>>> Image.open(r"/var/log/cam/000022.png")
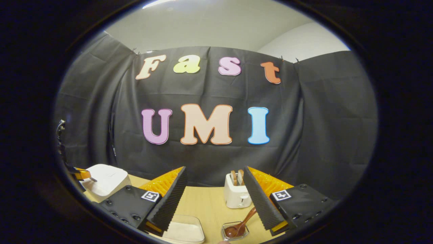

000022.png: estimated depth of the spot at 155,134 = 783 mm
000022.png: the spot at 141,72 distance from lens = 769 mm
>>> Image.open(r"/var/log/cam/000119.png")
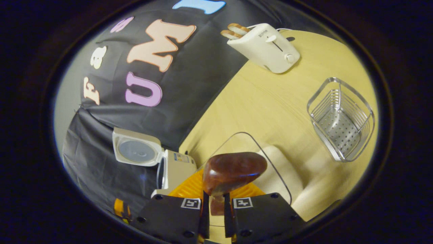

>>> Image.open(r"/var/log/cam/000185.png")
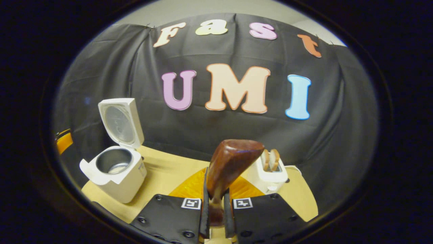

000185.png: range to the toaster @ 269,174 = 334 mm
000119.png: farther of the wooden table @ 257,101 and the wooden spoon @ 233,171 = The wooden table
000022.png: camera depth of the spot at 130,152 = 686 mm
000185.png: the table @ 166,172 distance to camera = 506 mm
